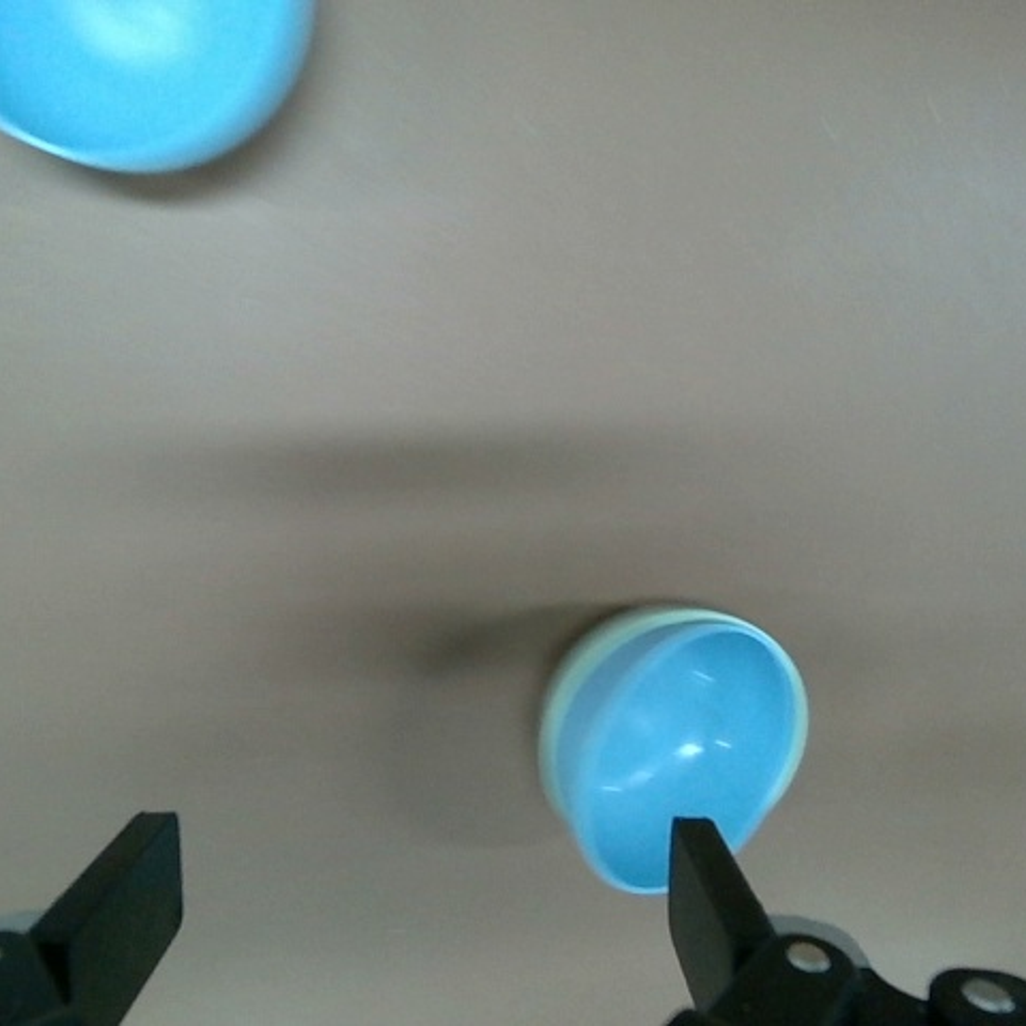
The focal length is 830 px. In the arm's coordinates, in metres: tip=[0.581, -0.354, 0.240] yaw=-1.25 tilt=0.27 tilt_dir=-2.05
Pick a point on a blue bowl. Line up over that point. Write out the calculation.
Blue bowl: at (112, 84)
Spot straight below the gripper: (360, 510)
Offset right in the image: about -0.089 m
Offset up in the image: about 0.186 m
Image right, in the arm's axes = (cos(yaw), sin(yaw)) = (cos(-1.25), sin(-1.25)) = (0.315, -0.949)
Image up, in the arm's axes = (-sin(yaw), cos(yaw)) = (0.949, 0.315)
Move = offset right * image right + offset up * image up = -0.089 * (0.315, -0.949) + 0.186 * (0.949, 0.315) = (0.148, 0.143) m
New position = tip + move = (0.581, -0.354) + (0.148, 0.143) = (0.729, -0.211) m
Length of the move = sqrt(0.148^2 + 0.143^2) = 0.206 m
Lined up before moving (within 0.02 m)? 0.206 >= 0.02, so no
